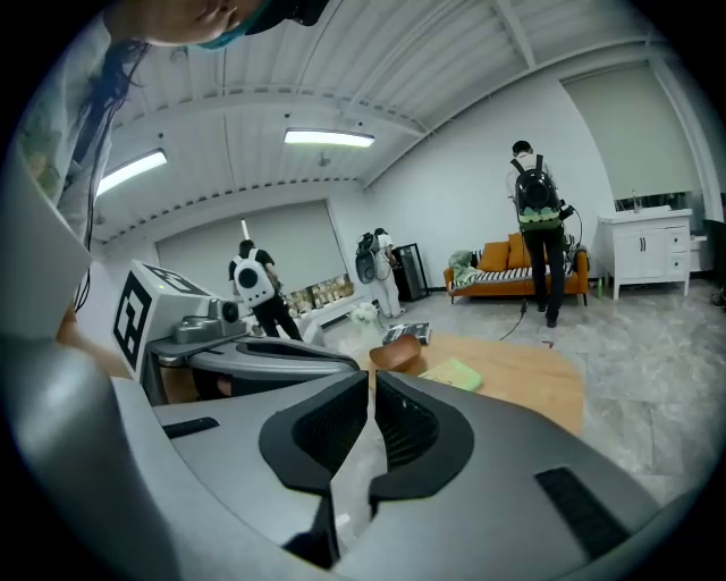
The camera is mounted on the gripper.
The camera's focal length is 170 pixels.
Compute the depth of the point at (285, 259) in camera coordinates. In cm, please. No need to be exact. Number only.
304
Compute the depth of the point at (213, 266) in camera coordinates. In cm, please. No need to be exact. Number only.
238
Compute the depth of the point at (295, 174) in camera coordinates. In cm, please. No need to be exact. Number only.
256
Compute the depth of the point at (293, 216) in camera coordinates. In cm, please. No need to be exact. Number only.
309
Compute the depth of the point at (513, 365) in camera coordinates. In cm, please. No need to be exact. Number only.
47
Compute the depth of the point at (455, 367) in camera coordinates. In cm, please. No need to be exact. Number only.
56
